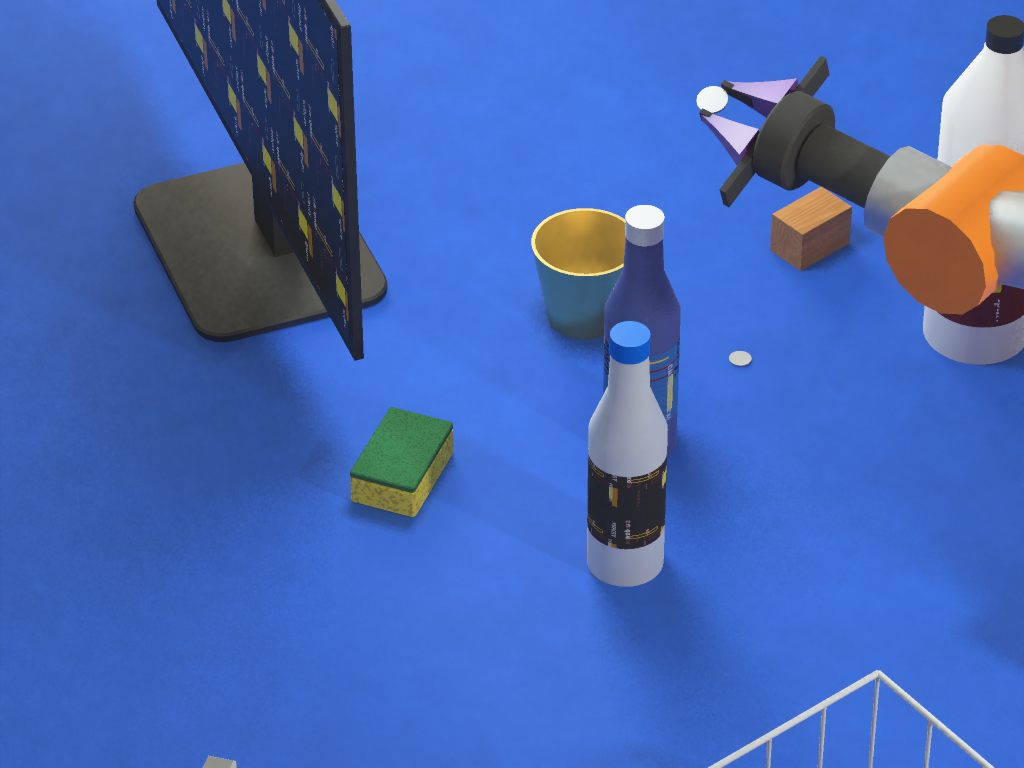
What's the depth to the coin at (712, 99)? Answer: 279 centimeters
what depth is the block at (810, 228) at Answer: 320 centimeters
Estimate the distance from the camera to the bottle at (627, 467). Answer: 284 centimeters
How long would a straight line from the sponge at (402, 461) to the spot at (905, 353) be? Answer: 45 centimeters
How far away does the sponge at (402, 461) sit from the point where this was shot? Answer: 299 centimeters
